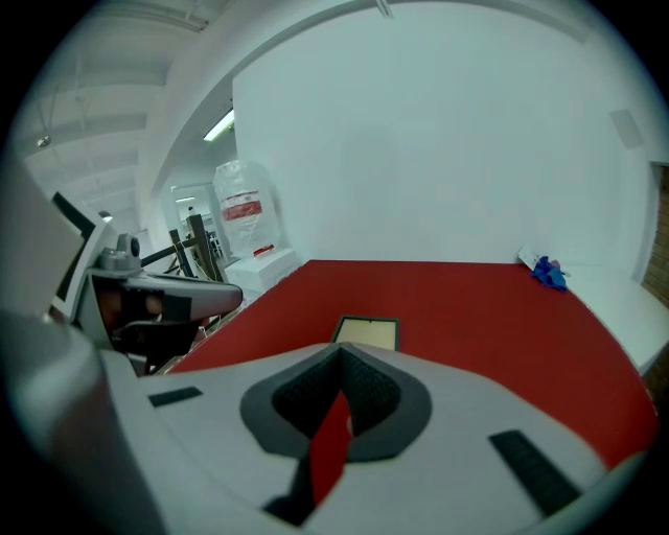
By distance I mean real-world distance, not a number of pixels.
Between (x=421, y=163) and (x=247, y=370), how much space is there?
74.4 centimetres

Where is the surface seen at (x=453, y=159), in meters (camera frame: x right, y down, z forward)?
(0.444, -0.414, 0.460)

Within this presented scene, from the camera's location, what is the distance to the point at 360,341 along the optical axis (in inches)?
12.92

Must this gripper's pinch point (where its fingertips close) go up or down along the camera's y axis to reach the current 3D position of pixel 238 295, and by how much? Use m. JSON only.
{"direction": "up", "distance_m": 0.023}

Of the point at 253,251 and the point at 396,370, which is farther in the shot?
the point at 253,251

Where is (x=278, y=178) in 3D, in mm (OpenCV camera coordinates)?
(-330, -492, 782)

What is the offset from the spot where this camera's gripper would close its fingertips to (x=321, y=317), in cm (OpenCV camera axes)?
(-4.0, 9.2, 33.4)

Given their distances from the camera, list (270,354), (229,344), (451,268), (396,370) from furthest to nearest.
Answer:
(451,268), (229,344), (270,354), (396,370)

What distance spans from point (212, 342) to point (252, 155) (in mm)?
1010

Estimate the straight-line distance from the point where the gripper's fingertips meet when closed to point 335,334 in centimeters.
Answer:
27.2

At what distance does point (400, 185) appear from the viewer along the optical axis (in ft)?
1.915

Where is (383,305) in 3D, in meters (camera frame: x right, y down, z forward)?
(0.132, 0.115, 0.446)

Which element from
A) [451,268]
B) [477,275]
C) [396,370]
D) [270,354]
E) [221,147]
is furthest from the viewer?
[221,147]

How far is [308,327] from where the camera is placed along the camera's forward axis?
0.405 meters

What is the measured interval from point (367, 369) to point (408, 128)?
2.524 feet

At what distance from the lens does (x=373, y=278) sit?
60.0 centimetres

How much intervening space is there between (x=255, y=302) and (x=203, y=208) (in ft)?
15.238

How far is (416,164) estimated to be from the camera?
52.7 cm

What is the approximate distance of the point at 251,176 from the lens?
0.606m

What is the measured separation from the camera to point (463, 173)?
466mm

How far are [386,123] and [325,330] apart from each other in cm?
78.7

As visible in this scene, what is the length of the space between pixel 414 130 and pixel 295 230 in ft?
2.470

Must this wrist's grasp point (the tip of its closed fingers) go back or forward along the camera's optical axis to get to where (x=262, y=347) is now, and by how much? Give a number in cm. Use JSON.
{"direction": "forward", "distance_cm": 24.6}

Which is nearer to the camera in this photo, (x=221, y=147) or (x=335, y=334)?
(x=335, y=334)

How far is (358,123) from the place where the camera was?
536 millimetres

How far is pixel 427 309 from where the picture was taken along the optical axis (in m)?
0.394

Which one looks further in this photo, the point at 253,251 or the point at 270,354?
the point at 253,251
